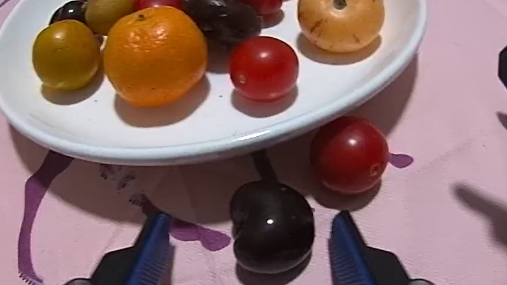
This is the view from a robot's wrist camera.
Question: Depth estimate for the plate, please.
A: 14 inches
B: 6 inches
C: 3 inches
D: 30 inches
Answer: B

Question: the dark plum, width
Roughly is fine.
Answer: 1 inch

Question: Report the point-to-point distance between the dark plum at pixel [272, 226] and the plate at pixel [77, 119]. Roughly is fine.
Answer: 4 inches

